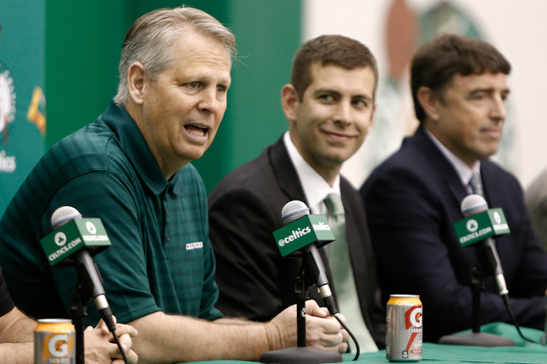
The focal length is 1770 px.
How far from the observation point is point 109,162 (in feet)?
17.9

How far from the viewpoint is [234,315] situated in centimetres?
682

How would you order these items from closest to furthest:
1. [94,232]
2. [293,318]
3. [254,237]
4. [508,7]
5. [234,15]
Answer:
1. [94,232]
2. [293,318]
3. [254,237]
4. [234,15]
5. [508,7]

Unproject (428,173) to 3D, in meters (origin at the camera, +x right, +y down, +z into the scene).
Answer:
(0.73, -0.04, 8.36)

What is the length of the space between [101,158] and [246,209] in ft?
5.47

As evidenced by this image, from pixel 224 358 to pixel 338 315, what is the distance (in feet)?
1.63

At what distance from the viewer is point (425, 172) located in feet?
27.4

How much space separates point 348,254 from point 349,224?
196 mm

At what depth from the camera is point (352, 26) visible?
503 inches

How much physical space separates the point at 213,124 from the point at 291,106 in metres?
2.16

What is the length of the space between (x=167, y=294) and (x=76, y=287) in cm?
167

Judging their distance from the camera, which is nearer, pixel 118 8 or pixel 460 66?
pixel 460 66

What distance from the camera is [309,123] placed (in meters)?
7.83

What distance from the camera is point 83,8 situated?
10227mm

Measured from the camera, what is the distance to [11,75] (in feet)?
20.7

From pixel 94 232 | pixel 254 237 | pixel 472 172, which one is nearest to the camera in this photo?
pixel 94 232

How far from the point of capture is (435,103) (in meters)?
8.97

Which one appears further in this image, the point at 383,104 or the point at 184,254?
the point at 383,104

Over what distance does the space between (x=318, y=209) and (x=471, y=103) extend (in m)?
1.50

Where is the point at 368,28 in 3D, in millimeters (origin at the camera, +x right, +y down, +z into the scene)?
(703, -1134, 13102)

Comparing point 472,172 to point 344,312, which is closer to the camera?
point 344,312

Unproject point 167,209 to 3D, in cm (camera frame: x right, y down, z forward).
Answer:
(-36, 9, 609)

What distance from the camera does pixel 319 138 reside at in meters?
7.74
